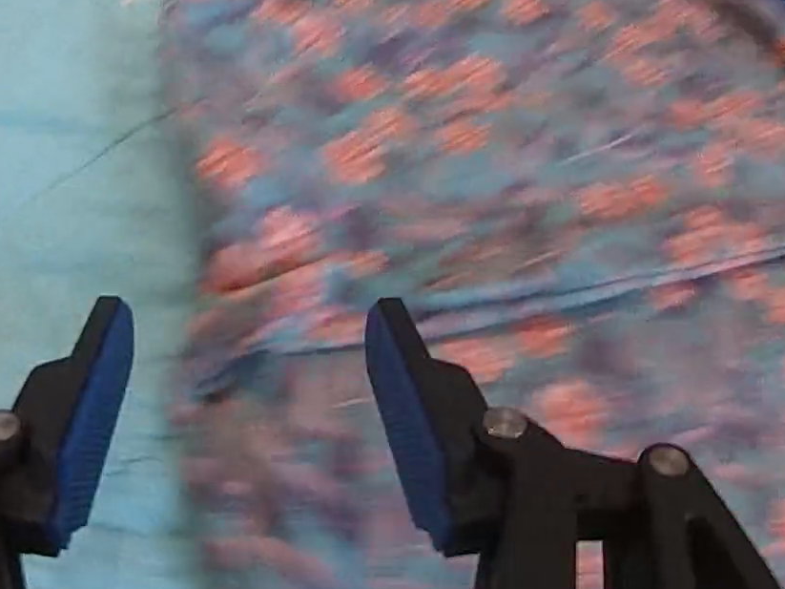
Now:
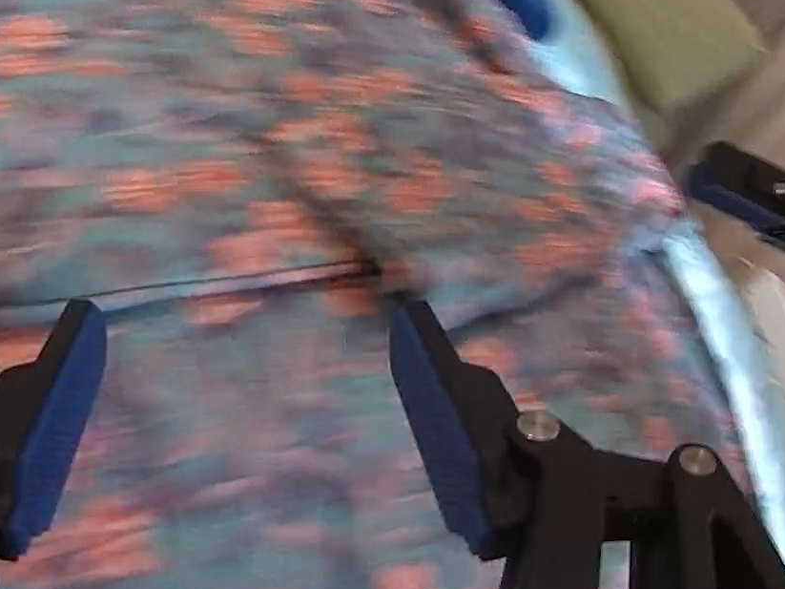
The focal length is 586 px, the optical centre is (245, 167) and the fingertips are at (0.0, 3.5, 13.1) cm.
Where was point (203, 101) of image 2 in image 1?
[626, 126]
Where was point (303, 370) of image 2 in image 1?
[730, 342]
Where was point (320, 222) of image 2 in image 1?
[730, 222]
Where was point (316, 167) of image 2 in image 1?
[717, 177]
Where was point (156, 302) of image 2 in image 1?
[634, 291]
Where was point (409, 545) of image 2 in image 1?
out of view
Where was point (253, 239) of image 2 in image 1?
[691, 237]
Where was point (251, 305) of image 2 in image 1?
[692, 291]
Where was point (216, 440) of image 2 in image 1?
[682, 398]
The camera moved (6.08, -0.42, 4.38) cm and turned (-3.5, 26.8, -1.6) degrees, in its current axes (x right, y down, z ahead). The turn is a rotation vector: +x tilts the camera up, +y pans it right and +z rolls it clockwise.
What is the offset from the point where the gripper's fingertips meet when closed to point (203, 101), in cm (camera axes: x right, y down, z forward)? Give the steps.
Match in image 1: (626, 126)
Lens distortion: too large to triangulate
Depth by eye ≈ 19.8 cm
Right of the camera = (x − centre x) × depth / focal length = (203 − 245) × 19.8 / 586 = -1.4 cm
Down from the camera = (y − centre y) × depth / focal length = (101 − 167) × 19.8 / 586 = -2.2 cm
From the fingertips = (right, down, depth) − fingertips = (-1.4, -2.2, 19.8) − (0.0, 3.5, 13.1) = (-1.4, -5.7, 6.7) cm
Between the fingers? no
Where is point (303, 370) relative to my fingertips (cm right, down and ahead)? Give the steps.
Match in image 1: (730, 342)
Lens distortion: too large to triangulate
Depth by eye ≈ 14.6 cm
Right of the camera ≈ 1.5 cm
Down from the camera ≈ 5.3 cm
From the fingertips = (right, down, depth) − fingertips = (1.5, 5.3, 14.6) − (0.0, 3.5, 13.1) = (1.5, 1.8, 1.5) cm
Between the fingers? no
